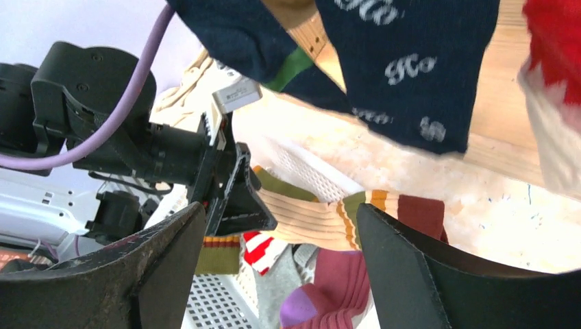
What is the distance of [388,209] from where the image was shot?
0.287 m

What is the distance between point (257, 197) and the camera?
0.299 m

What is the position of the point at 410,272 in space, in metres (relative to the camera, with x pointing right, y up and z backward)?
(0.036, -0.032, -0.088)

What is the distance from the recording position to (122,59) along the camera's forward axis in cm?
20.9

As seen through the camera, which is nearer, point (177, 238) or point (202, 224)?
point (177, 238)

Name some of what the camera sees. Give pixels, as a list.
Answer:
- navy socks (411, 62)

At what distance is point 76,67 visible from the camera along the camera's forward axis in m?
0.195

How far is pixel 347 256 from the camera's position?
0.377m

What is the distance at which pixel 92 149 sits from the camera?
0.649 feet

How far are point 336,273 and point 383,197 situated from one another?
0.143 meters

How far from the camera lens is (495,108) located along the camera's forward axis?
387 mm

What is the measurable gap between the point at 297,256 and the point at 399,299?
1.090 feet

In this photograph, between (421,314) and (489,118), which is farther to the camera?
(489,118)

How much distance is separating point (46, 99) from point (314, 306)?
0.307 meters

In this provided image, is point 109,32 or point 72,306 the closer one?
point 72,306

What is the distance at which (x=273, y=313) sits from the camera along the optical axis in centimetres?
39.9

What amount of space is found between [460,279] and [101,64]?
23.7 cm

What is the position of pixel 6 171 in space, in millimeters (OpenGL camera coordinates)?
(-387, -6, -399)
